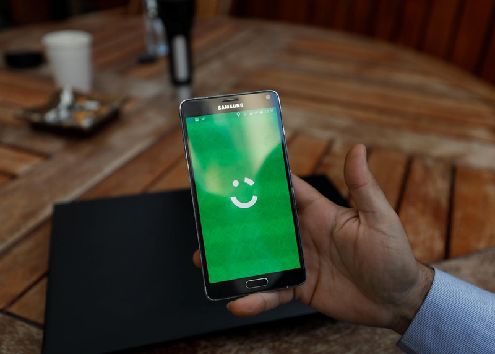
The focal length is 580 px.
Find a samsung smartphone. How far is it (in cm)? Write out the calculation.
Location: (241, 194)
Endpoints: (226, 96), (256, 291)
Span in pixels = sqrt((256 - 226)^2 + (291 - 96)^2) = 197 px
Physical span: about 15.7 cm
Depth = focal length * physical span / span in pixels = 580 * 15.7 / 197 = 46.2 cm
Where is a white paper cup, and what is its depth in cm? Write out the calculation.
Location: (70, 58)
Endpoints: (60, 31), (83, 92)
Span in pixels = sqrt((83 - 60)^2 + (92 - 31)^2) = 65 px
Physical span: about 8.8 cm
Depth = focal length * physical span / span in pixels = 580 * 8.8 / 65 = 78.5 cm
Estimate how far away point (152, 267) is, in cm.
46.5
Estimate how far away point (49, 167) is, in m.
0.623
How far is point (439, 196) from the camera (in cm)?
59.1
